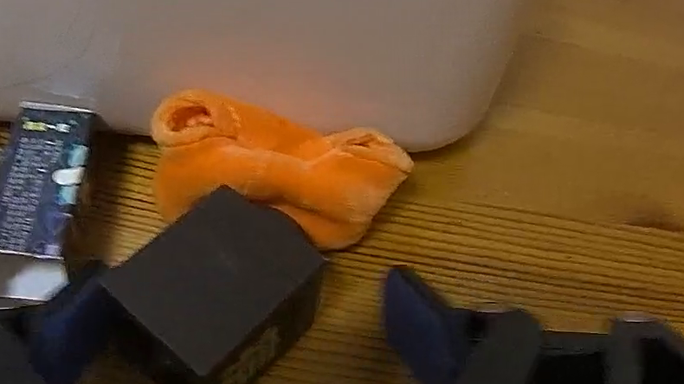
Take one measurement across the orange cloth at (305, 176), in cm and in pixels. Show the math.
Real span ≈ 6.0 cm
Edges: (162, 151), (391, 192)
Span in the image = √((391 - 162)² + (192 - 151)²) = 233 px
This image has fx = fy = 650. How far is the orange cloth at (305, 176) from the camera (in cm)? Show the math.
Depth = focal length · real span / span in the image = 650 · 6.0 / 233 = 16.7 cm
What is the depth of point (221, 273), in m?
0.134
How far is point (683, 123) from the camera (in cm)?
22.3
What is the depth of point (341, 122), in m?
0.177
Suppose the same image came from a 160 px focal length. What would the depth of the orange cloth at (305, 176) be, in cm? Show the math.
Depth = focal length · real span / span in the image = 160 · 6.0 / 233 = 4.1 cm
